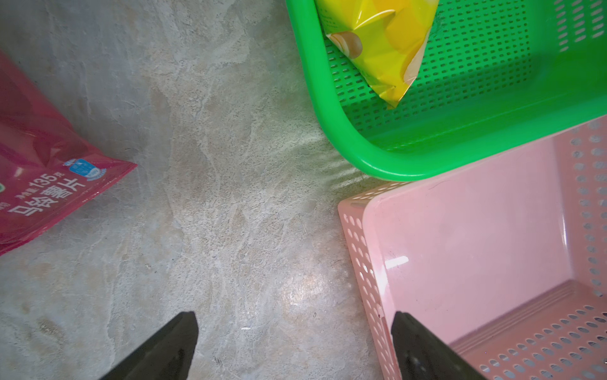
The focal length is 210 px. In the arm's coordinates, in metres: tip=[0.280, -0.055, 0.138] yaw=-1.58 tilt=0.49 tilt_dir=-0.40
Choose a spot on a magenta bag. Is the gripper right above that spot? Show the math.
Magenta bag: at (55, 172)
Where the gripper would land: (272, 247)
Offset right in the picture ≈ -0.140 m
Offset up in the picture ≈ 0.067 m
Picture right, in the arm's axes = (cos(yaw), sin(yaw)) = (cos(-1.58), sin(-1.58)) = (-0.009, -1.000)
Picture up, in the arm's axes = (-sin(yaw), cos(yaw)) = (1.000, -0.009)
Move = offset right × picture right + offset up × picture up = -0.140 × (-0.009, -1.000) + 0.067 × (1.000, -0.009) = (0.068, 0.139) m
New position = tip + move = (0.280, -0.055) + (0.068, 0.139) = (0.348, 0.084) m
Length of the move = √(0.068² + 0.139²) = 0.155 m
Lined up (within 0.02 m)? 0.155 ≥ 0.02, so no
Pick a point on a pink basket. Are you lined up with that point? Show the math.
Pink basket: at (477, 247)
Where the gripper would land: (272, 247)
Offset right in the picture ≈ 0.256 m
Offset up in the picture ≈ -0.013 m
Picture right, in the arm's axes = (cos(yaw), sin(yaw)) = (cos(-1.58), sin(-1.58)) = (-0.009, -1.000)
Picture up, in the arm's axes = (-sin(yaw), cos(yaw)) = (1.000, -0.009)
Move = offset right × picture right + offset up × picture up = 0.256 × (-0.009, -1.000) + (-0.013) × (1.000, -0.009) = (-0.015, -0.256) m
New position = tip + move = (0.280, -0.055) + (-0.015, -0.256) = (0.265, -0.311) m
Length of the move = √((-0.015)² + (-0.256)²) = 0.256 m
Lined up (within 0.02 m)? 0.256 ≥ 0.02, so no
